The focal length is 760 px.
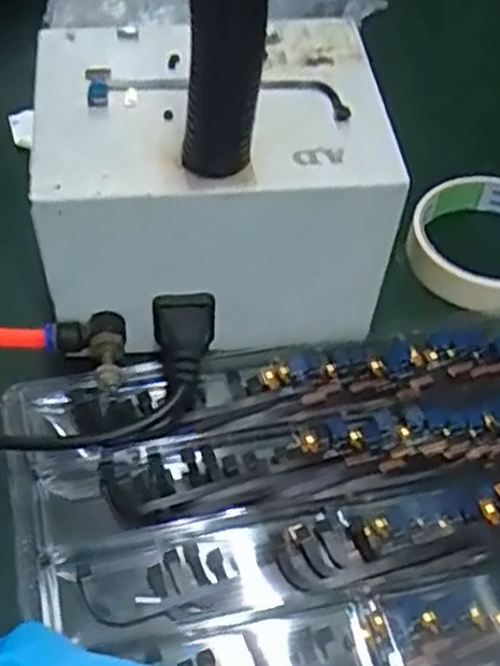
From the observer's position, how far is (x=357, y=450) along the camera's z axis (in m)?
0.350

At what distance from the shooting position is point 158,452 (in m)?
0.344

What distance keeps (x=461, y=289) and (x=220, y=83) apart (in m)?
0.187

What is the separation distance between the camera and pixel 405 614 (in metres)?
0.306

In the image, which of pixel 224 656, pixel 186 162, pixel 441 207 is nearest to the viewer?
pixel 224 656

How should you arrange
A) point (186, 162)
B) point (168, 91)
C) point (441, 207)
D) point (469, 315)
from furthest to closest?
point (441, 207)
point (469, 315)
point (168, 91)
point (186, 162)

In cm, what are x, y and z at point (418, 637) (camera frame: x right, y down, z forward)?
(6.9, 12.3, 30.2)

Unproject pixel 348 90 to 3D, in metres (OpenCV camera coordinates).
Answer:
(0.044, -0.107, 0.359)

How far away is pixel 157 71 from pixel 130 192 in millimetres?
79

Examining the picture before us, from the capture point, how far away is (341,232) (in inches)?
13.58

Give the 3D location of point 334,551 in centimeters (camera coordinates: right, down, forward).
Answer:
(3.6, 9.3, 31.9)

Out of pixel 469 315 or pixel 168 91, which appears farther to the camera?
pixel 469 315

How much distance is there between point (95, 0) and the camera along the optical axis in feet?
1.872

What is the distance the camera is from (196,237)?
338 millimetres

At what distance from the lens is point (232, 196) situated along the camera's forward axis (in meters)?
0.322

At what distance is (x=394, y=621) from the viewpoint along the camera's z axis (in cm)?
30.4

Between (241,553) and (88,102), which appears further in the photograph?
(88,102)

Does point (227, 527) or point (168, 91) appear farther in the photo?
point (168, 91)

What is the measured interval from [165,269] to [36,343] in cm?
7.2

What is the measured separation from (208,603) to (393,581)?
0.254ft

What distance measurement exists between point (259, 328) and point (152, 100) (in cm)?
11.7

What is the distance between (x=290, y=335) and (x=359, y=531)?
0.110 m

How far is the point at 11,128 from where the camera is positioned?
500 millimetres
